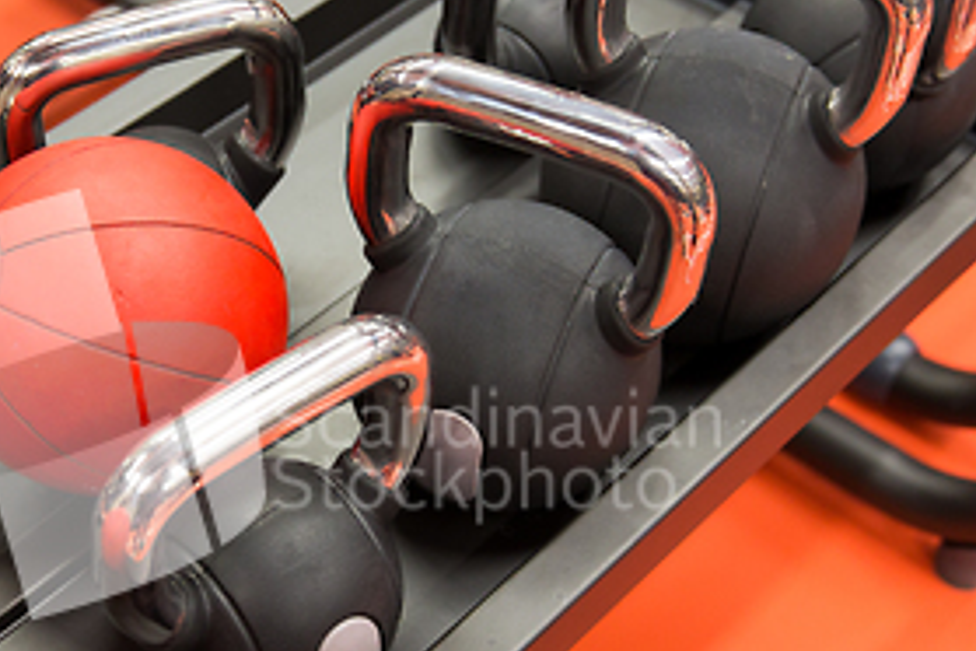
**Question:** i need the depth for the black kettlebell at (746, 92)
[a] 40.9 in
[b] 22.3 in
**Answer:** [a] 40.9 in

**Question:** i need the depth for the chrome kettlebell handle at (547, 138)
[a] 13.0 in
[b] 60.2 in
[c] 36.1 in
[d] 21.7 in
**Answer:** [c] 36.1 in

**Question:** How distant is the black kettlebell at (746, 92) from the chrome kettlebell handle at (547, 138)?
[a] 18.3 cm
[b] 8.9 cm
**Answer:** [a] 18.3 cm

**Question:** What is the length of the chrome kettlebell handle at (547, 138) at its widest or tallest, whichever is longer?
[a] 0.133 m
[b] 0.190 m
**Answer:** [b] 0.190 m

